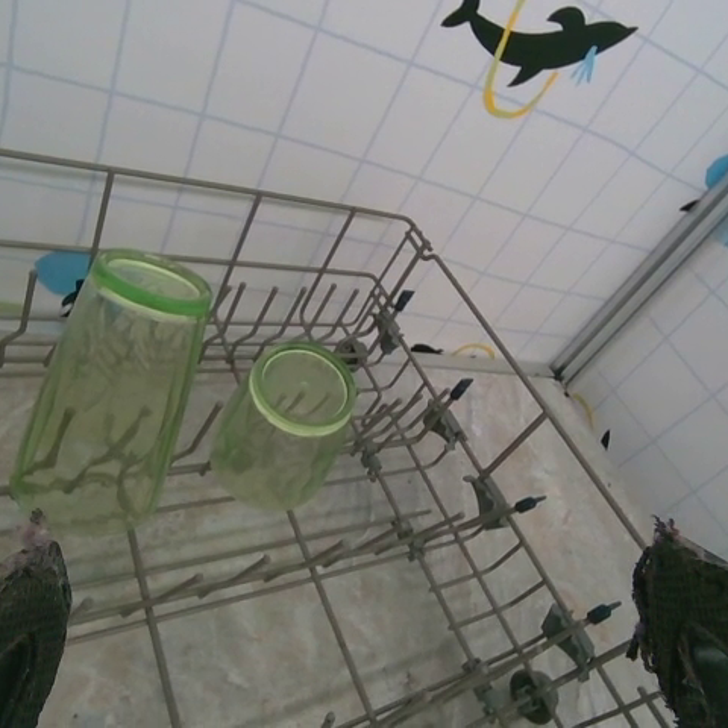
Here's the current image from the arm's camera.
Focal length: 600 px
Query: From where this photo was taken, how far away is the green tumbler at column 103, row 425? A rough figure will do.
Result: About 30 cm
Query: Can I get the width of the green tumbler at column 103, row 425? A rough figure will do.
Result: About 7 cm
